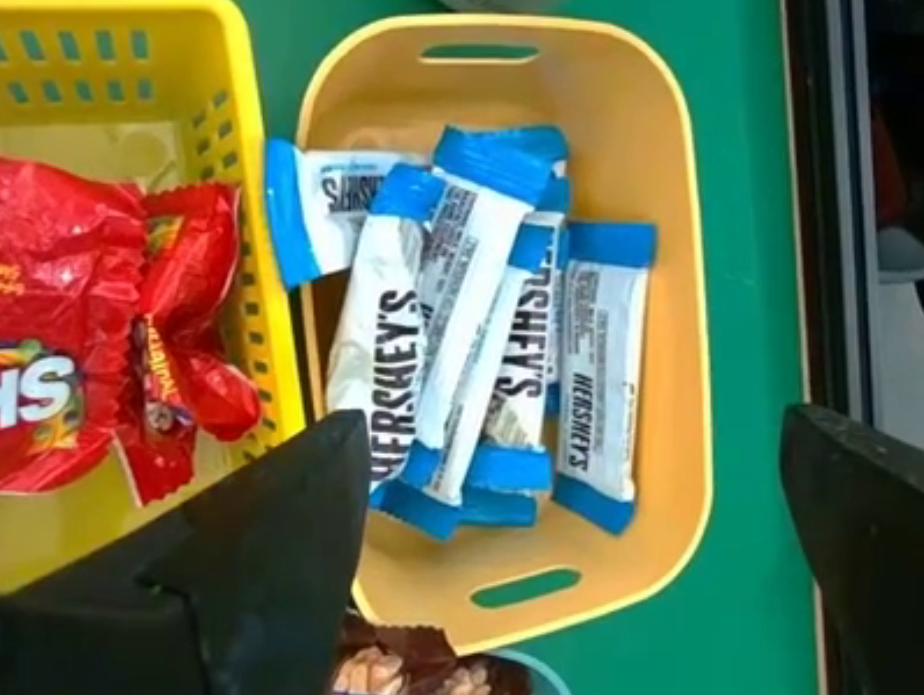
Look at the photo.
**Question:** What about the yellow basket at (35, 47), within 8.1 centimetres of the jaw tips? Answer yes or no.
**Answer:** no

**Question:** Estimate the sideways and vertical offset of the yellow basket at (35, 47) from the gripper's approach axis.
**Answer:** 10.8 centimetres left, 5.5 centimetres up

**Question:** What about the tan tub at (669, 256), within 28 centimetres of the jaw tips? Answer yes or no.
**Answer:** yes

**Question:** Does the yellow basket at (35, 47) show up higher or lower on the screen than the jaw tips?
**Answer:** higher

